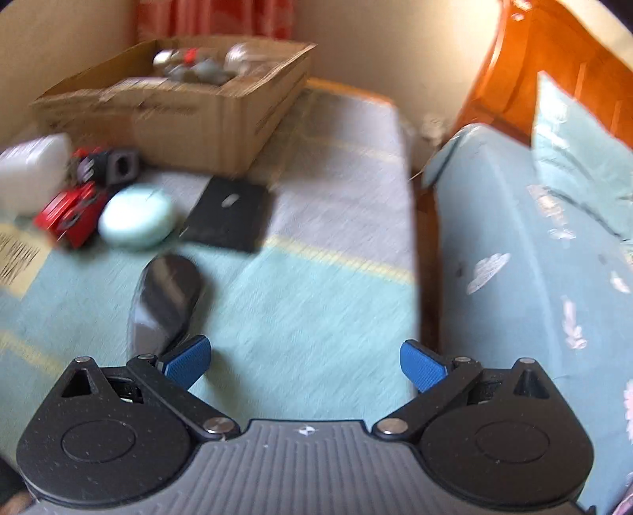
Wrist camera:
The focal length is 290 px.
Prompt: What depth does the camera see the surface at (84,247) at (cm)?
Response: 16.9 centimeters, roughly.

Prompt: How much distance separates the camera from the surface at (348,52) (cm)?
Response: Roughly 84.0 centimeters.

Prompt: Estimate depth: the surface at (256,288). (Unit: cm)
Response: Close to 17.6 centimeters.

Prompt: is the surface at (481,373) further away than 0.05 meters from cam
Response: yes

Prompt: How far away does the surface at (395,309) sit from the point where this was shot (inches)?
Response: Roughly 7.3 inches from the viewpoint.

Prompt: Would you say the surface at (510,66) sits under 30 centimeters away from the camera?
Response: no

